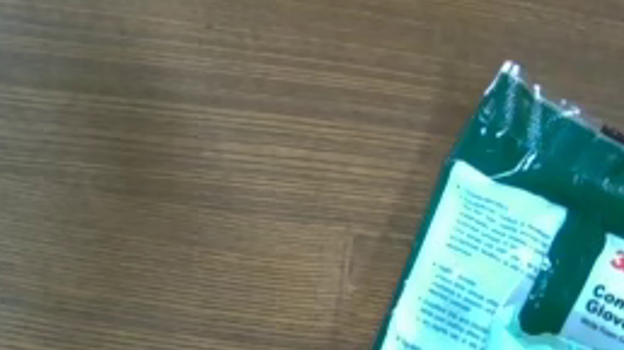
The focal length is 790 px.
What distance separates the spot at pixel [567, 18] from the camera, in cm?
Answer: I'd say 36.0 centimetres.
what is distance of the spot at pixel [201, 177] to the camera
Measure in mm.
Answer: 318 millimetres from the camera.
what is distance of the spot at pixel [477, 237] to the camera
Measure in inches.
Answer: Looks like 12.6 inches.
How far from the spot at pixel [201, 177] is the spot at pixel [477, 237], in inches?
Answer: It's about 4.5 inches.
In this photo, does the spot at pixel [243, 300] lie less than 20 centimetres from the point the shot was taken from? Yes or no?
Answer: No
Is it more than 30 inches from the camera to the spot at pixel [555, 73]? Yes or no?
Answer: No
